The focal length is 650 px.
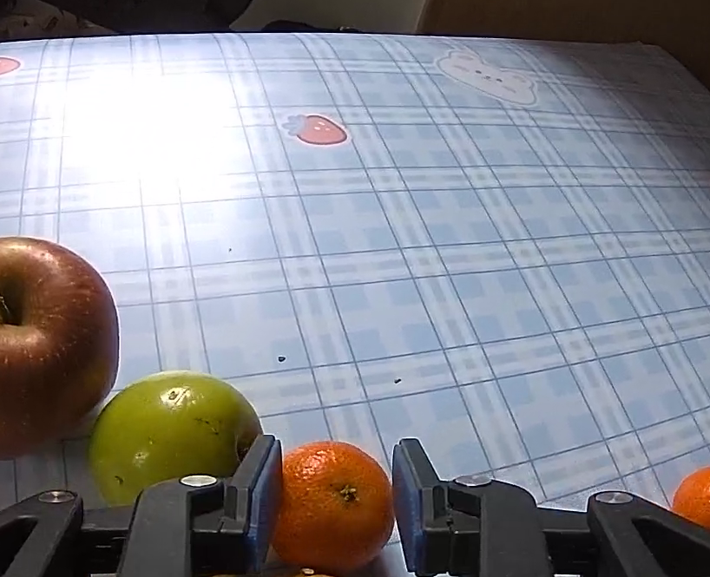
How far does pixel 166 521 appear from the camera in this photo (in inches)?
3.51

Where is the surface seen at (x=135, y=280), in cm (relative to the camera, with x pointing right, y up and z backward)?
(-8.1, 0.3, -23.0)

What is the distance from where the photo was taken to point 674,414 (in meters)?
0.242

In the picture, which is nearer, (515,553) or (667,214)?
(515,553)

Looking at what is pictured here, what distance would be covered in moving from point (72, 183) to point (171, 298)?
0.077 metres

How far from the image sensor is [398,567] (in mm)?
183

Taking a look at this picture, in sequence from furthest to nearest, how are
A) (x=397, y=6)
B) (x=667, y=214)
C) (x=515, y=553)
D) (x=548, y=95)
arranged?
1. (x=397, y=6)
2. (x=548, y=95)
3. (x=667, y=214)
4. (x=515, y=553)

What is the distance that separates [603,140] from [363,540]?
11.66 inches

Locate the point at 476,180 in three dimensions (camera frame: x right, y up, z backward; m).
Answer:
(0.059, 0.052, -0.310)

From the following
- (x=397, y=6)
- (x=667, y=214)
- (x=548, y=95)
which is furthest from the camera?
(x=397, y=6)

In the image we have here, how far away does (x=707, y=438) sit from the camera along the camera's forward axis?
23.8 centimetres

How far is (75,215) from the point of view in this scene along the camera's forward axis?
0.243m

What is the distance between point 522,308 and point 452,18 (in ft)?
1.188

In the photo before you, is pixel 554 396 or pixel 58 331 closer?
pixel 58 331

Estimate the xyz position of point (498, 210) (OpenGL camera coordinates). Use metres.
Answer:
(0.068, 0.037, -0.299)

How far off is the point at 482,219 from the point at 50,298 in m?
0.196

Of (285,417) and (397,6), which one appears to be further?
(397,6)

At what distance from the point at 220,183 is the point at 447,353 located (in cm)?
11.9

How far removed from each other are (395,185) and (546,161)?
9.6 cm

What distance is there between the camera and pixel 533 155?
335mm

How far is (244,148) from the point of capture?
290mm

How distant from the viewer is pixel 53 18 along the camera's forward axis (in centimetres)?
99.4

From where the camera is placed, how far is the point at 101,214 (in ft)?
0.810
